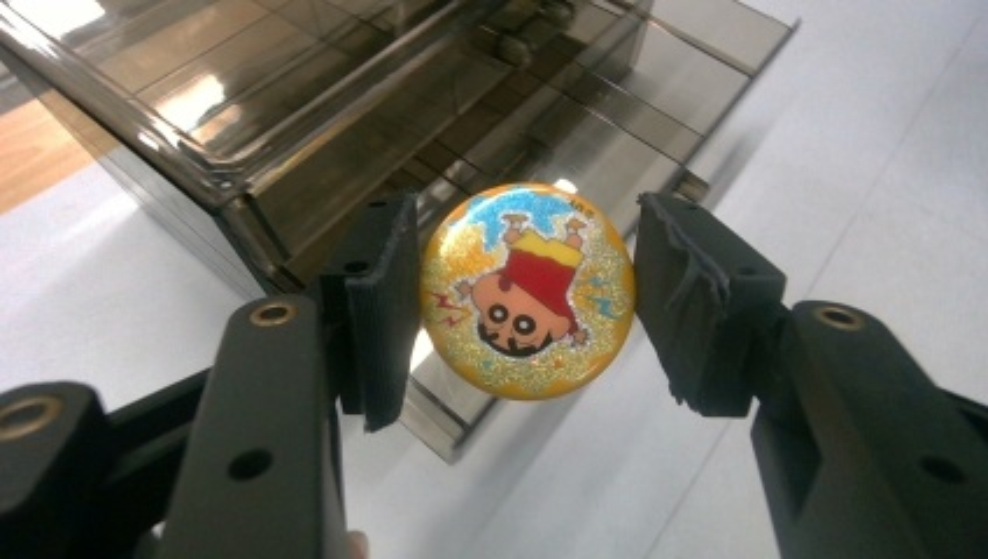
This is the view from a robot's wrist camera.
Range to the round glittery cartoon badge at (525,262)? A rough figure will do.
9 centimeters
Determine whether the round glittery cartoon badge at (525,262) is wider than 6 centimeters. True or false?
false
